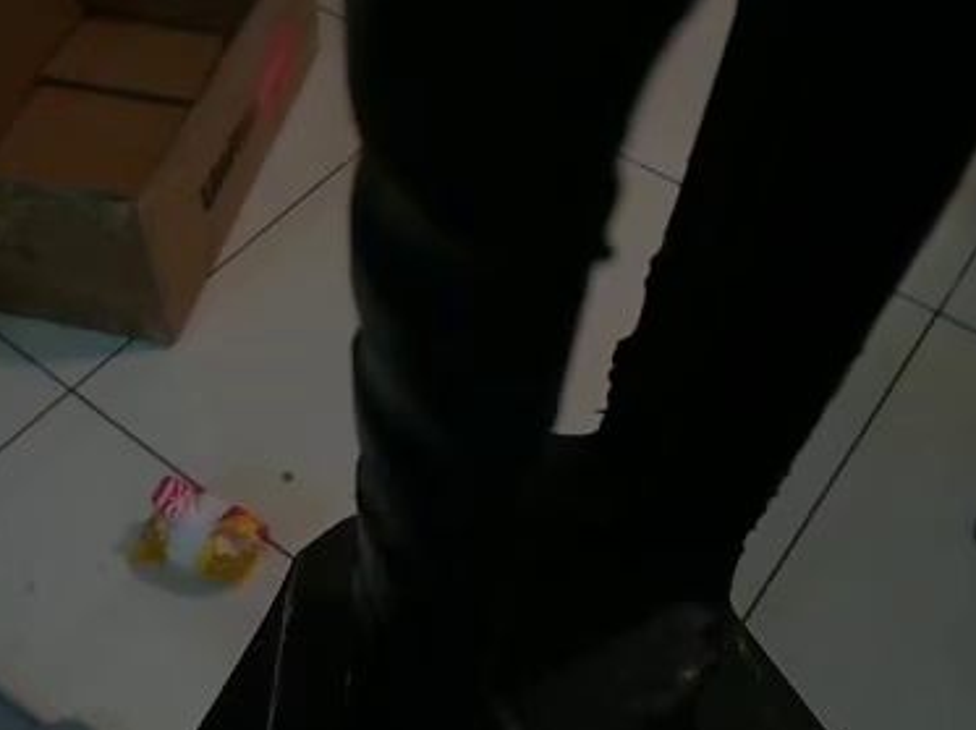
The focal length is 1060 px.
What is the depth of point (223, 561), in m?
0.795
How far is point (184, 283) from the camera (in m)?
0.951
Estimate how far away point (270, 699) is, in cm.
7.4
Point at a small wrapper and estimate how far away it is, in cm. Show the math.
Position in the image: (194, 535)
Edge pixels: (149, 518), (257, 557)
Span in pixels = sqrt((257 - 149)^2 + (557 - 518)^2) = 115 px
True span ≈ 8.8 cm
Distance from the camera = focal length * true span / span in pixels = 1060 * 8.8 / 115 = 81.1 cm
